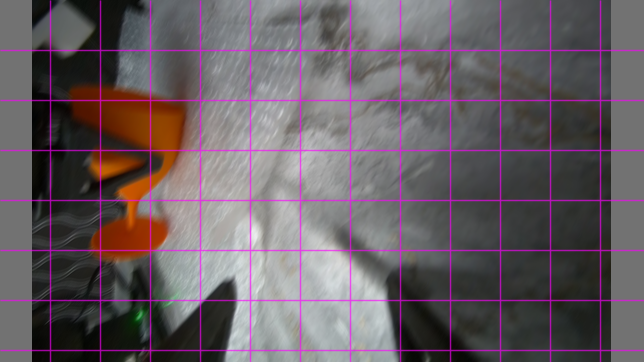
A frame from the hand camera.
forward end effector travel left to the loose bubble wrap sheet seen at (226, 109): 113 mm
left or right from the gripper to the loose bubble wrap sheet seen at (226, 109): left
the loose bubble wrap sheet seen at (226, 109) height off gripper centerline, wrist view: up 60 mm
